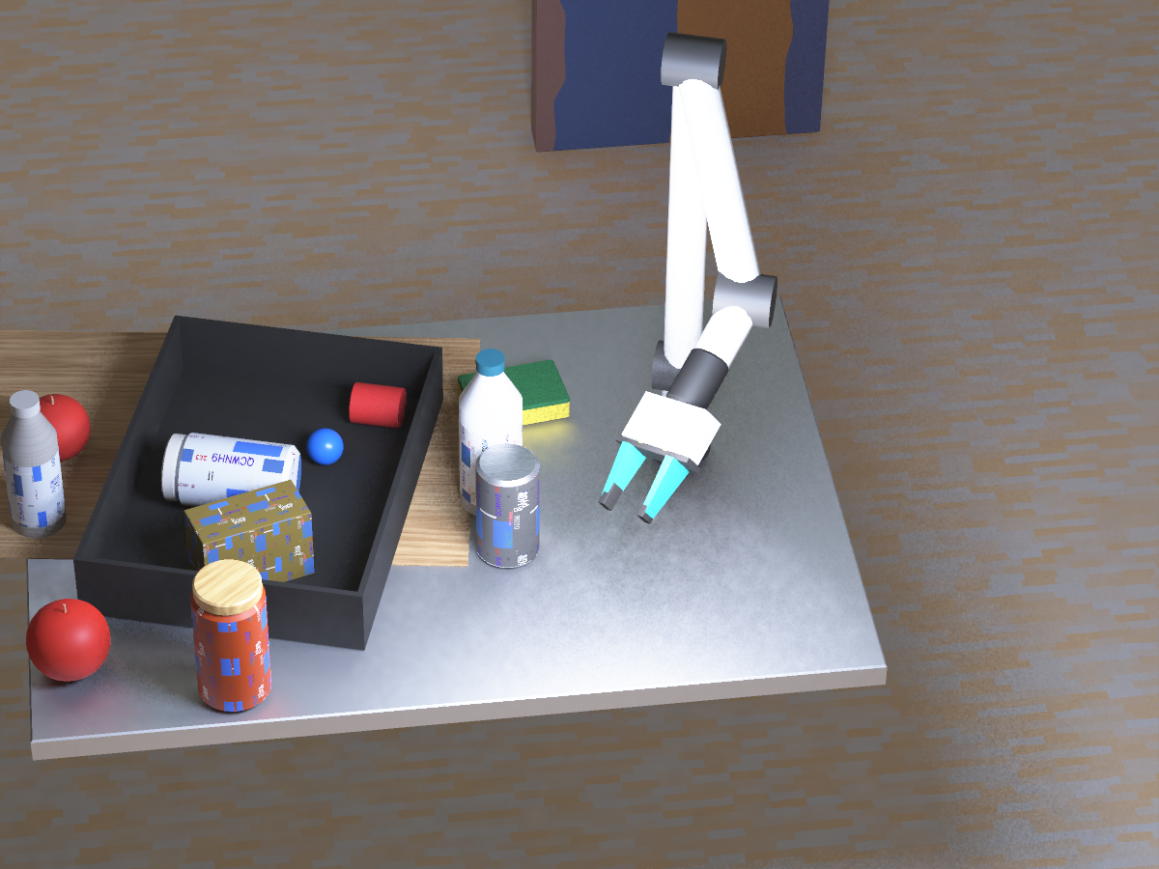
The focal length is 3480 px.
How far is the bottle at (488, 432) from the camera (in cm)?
359.0
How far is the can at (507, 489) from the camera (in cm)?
373.5
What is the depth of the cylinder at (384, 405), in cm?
379.1
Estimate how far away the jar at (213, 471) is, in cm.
363.1
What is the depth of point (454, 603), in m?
3.591
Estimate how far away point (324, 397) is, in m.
3.830
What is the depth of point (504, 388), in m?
3.599
